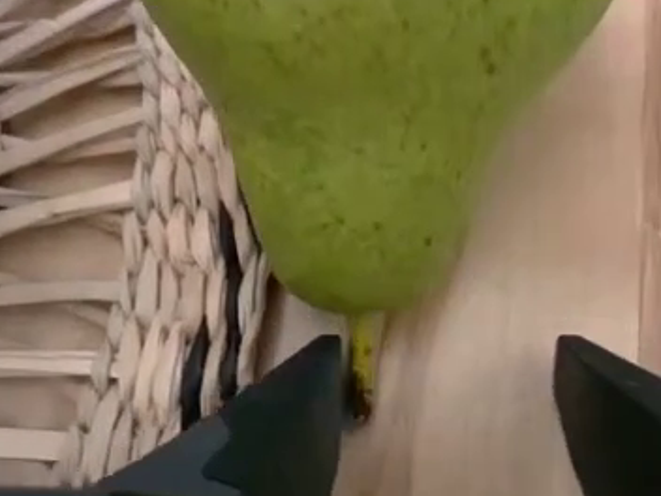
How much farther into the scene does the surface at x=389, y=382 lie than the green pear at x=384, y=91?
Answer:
1.4 inches.
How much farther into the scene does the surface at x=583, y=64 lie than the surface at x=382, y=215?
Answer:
1.6 inches.
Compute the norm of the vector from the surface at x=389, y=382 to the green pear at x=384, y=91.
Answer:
2.2 inches.
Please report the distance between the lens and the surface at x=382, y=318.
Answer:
4.4 inches.
